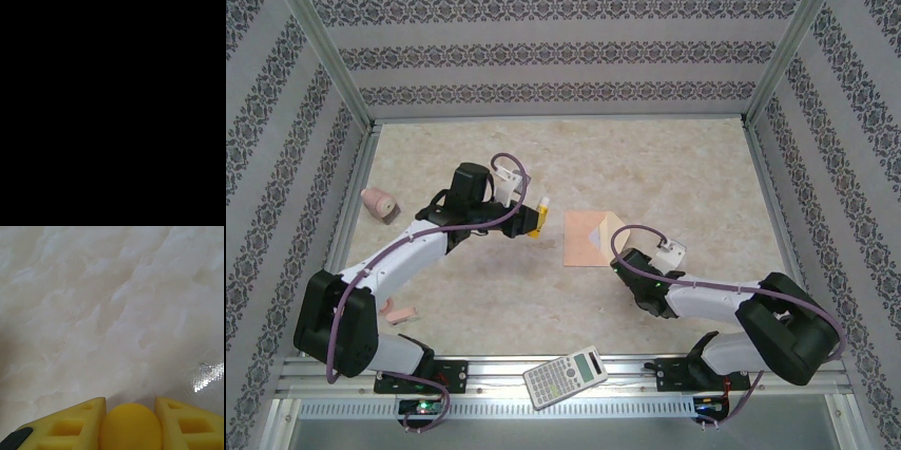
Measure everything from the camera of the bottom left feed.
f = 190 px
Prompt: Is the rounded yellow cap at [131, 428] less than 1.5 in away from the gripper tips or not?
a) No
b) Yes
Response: b

